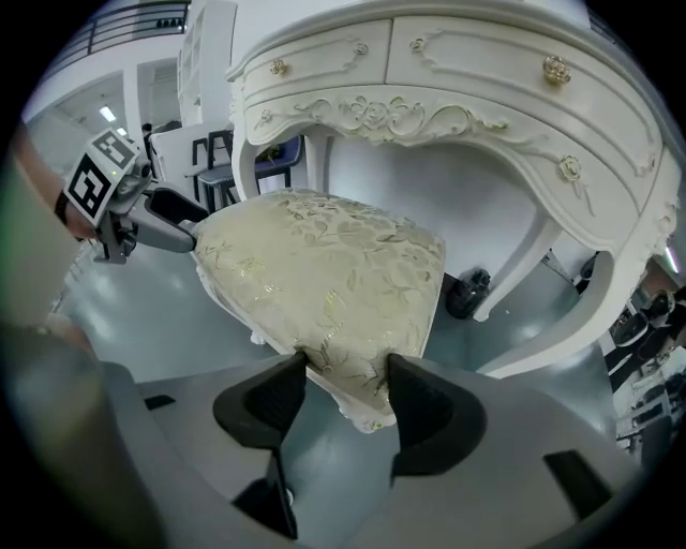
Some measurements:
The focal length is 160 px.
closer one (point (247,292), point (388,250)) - point (247,292)
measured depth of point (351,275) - 118 mm
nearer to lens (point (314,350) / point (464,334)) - point (314,350)
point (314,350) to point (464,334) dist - 705 mm
